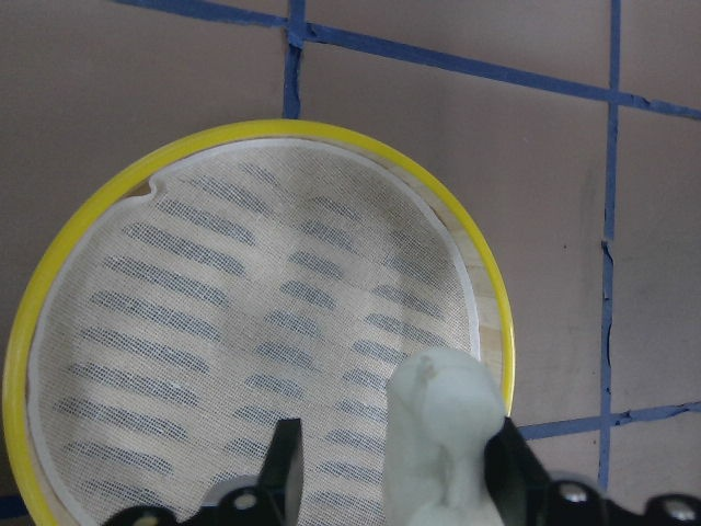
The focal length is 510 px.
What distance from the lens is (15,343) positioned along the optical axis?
0.182 m

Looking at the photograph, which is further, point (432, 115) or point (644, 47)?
point (644, 47)

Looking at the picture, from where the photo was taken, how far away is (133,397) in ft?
0.747

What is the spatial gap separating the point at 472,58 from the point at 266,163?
0.164m

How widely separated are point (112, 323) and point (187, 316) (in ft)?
0.105

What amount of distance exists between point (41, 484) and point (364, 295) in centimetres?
16.2

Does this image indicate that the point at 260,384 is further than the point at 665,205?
No

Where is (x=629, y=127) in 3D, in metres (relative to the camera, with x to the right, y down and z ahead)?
(0.206, -0.102, 0.378)

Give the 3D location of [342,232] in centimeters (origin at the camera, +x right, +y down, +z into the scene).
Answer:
(-0.6, -1.7, 26.4)

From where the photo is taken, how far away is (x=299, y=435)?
0.146m

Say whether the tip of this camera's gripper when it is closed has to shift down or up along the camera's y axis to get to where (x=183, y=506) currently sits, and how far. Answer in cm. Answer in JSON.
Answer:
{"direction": "down", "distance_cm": 5.5}

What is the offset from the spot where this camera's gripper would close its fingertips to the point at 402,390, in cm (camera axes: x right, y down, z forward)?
(0.6, -1.1, 2.6)

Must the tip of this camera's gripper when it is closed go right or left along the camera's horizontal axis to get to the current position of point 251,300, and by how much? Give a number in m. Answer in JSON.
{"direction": "left", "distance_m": 0.063}

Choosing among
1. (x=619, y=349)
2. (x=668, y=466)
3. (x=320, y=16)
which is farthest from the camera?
(x=668, y=466)

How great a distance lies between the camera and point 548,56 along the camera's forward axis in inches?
13.63

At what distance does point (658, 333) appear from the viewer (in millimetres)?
394

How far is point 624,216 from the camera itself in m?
0.377

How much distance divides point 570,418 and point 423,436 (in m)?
0.226

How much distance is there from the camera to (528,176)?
34.1 cm

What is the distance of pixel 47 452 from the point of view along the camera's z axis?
0.688ft

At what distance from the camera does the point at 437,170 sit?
0.312m

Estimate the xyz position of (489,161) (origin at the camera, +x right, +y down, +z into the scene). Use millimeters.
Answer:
(87, -67, 328)

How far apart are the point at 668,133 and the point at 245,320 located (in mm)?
358

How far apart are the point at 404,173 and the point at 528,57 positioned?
159 mm

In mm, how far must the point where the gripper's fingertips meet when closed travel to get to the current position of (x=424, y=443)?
23

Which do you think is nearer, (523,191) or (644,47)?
(523,191)

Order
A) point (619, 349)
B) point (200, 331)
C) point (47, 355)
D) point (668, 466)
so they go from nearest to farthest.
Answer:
1. point (47, 355)
2. point (200, 331)
3. point (619, 349)
4. point (668, 466)
